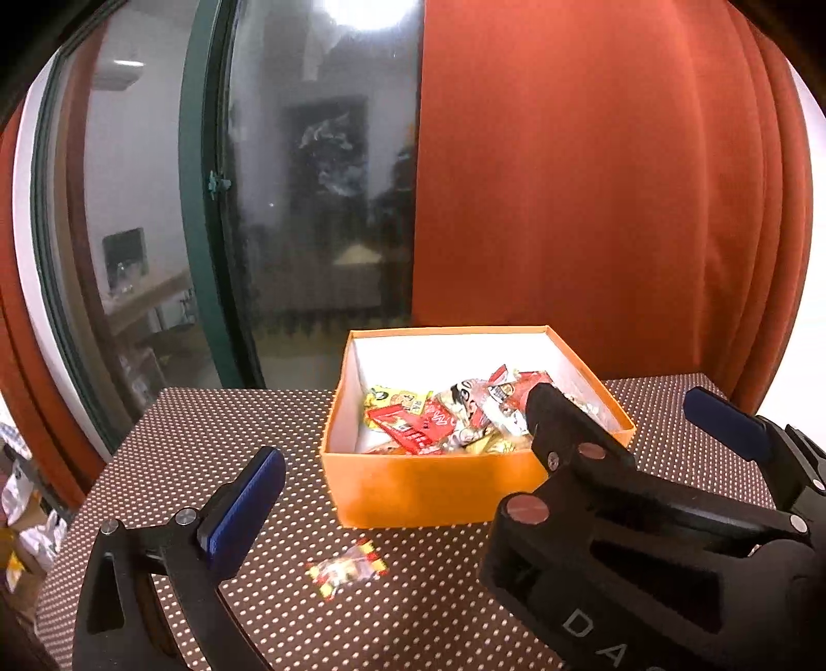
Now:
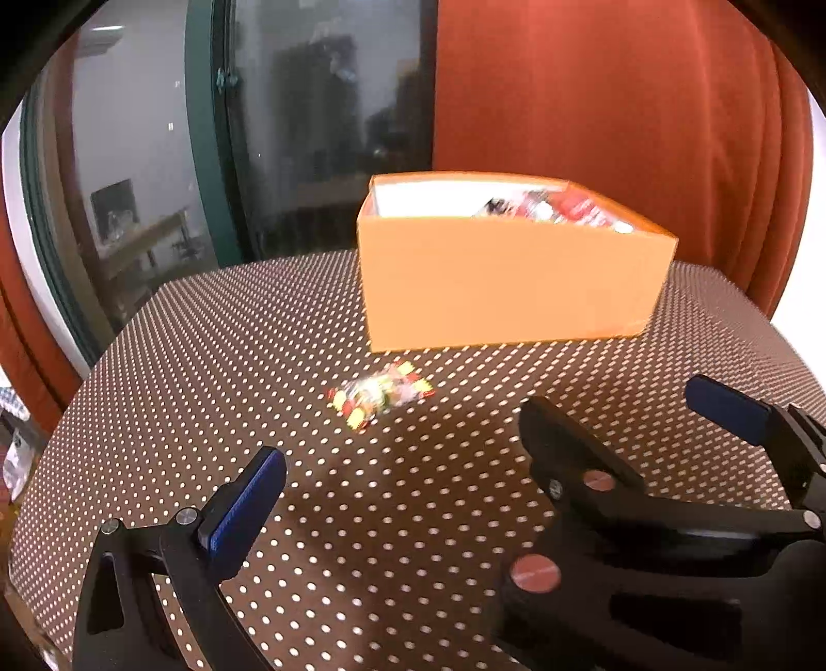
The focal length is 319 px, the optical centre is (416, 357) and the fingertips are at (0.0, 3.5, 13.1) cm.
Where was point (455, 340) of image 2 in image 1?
[411, 522]
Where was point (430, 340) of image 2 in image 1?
[390, 523]
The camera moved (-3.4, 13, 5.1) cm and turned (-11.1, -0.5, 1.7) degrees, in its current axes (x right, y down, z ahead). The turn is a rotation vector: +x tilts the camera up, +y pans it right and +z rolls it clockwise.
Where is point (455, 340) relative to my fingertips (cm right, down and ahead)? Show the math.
In image 1: (411, 522)
Lens distortion: too large to triangulate
Depth by eye ~ 28.9 cm
Right of the camera = (x - centre x) * depth / focal length = (455 - 416) * 28.9 / 319 = 3.5 cm
Down from the camera = (y - centre y) * depth / focal length = (340 - 357) * 28.9 / 319 = -1.5 cm
From the fingertips = (right, down, depth) - fingertips = (3.5, -1.5, 28.9) - (0.0, 3.5, 13.1) = (3.5, -5.0, 15.8) cm
Would the fingertips close on that exact spot? no
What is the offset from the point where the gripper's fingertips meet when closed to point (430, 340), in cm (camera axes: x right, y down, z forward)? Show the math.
In image 1: (390, 523)
Lens distortion: too large to triangulate
Depth by eye ~ 28.7 cm
Right of the camera = (x - centre x) * depth / focal length = (430 - 416) * 28.7 / 319 = 1.3 cm
Down from the camera = (y - centre y) * depth / focal length = (340 - 357) * 28.7 / 319 = -1.5 cm
From the fingertips = (right, down, depth) - fingertips = (1.3, -1.5, 28.7) - (0.0, 3.5, 13.1) = (1.3, -5.0, 15.6) cm
Would the fingertips close on that exact spot? no
